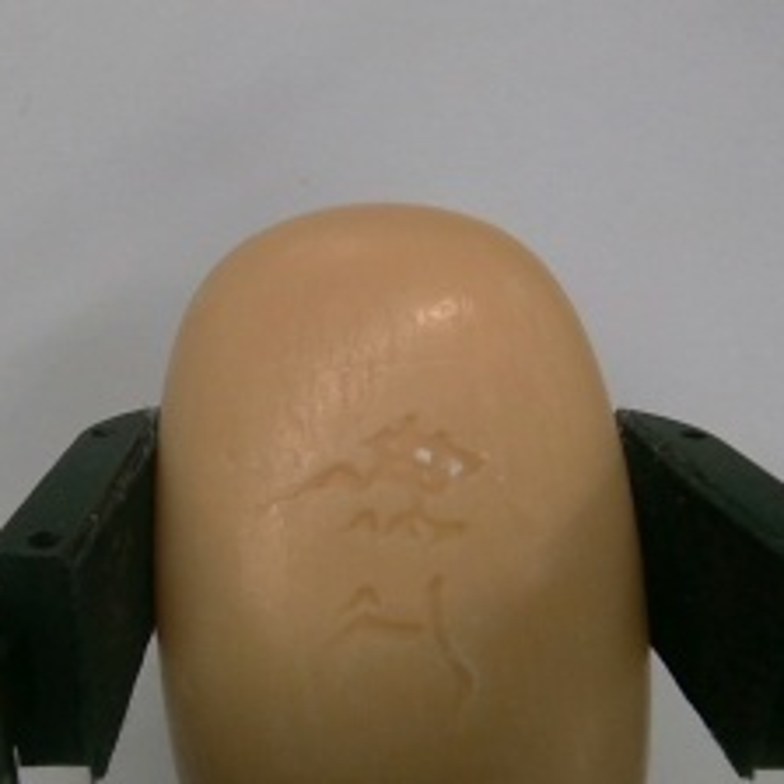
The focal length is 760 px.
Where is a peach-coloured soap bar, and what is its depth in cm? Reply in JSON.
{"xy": [404, 635], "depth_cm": 7.3}
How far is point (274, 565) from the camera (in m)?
0.075
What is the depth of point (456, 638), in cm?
7.3
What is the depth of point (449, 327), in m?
0.080
